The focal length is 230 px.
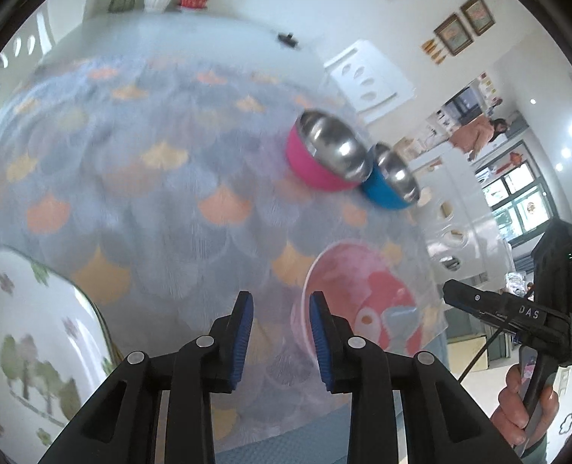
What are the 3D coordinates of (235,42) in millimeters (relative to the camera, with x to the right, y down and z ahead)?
(-123, -488, 439)

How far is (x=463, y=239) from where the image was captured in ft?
1.363

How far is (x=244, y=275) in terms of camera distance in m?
0.213

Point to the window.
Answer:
(516, 198)

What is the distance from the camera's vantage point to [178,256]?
0.189 m

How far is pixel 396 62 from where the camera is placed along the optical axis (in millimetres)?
739

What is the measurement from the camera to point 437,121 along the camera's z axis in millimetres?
3207

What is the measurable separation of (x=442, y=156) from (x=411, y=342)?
0.466m

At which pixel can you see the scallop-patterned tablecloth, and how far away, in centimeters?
(138, 168), 19.9 centimeters

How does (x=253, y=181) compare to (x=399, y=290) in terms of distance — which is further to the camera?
(x=253, y=181)

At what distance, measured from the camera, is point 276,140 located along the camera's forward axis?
1.042 feet

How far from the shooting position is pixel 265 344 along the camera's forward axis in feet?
0.637

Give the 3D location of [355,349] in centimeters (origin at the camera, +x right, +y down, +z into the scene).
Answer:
(2.5, 4.1, 7.2)

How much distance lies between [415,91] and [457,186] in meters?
0.294

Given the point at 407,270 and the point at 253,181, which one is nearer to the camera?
the point at 253,181

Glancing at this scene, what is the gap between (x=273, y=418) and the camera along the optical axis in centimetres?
16.4

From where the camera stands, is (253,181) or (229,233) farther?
(253,181)

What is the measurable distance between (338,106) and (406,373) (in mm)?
567

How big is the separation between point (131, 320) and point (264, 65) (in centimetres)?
53.9
